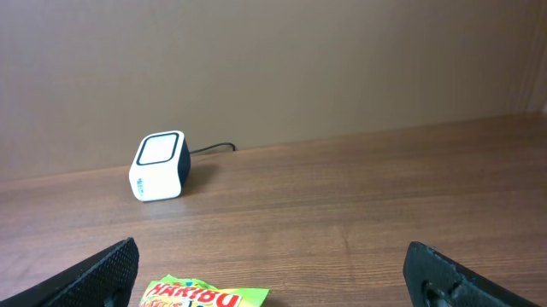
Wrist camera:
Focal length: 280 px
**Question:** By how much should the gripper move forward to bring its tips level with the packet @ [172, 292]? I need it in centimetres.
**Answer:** 11.6cm

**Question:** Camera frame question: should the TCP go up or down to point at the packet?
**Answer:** down

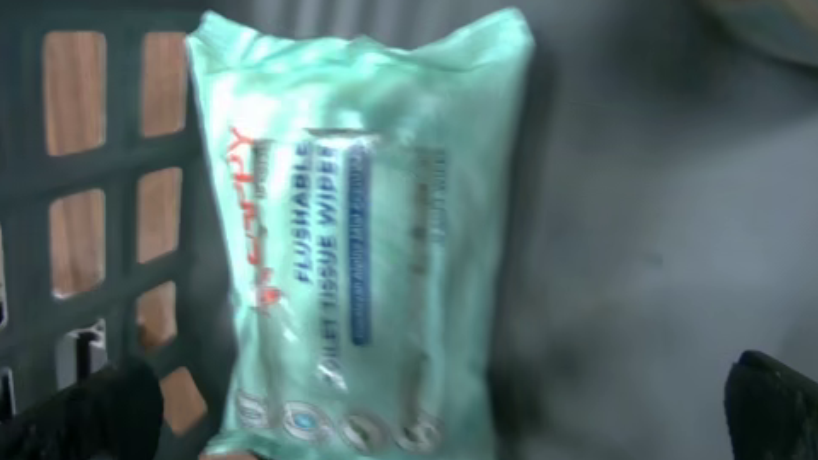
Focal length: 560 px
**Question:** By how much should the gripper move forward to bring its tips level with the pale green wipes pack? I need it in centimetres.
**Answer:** 4.1cm

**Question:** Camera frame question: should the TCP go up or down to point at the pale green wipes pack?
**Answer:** up

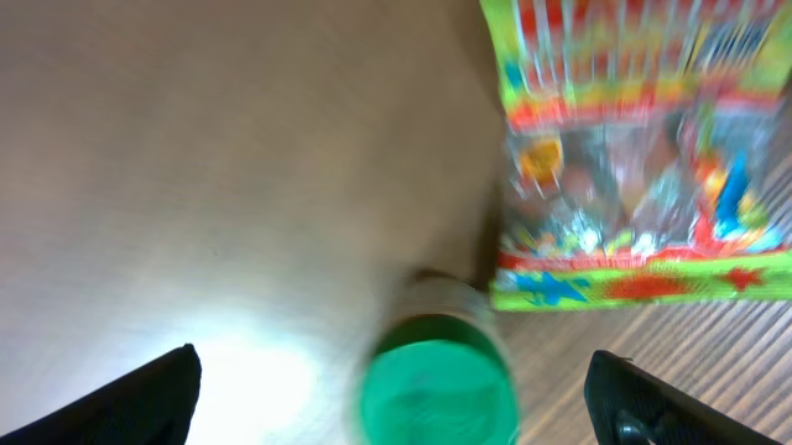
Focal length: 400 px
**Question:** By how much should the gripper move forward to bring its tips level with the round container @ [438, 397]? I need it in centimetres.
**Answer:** 3.9cm

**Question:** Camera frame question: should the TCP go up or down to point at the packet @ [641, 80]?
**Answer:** up

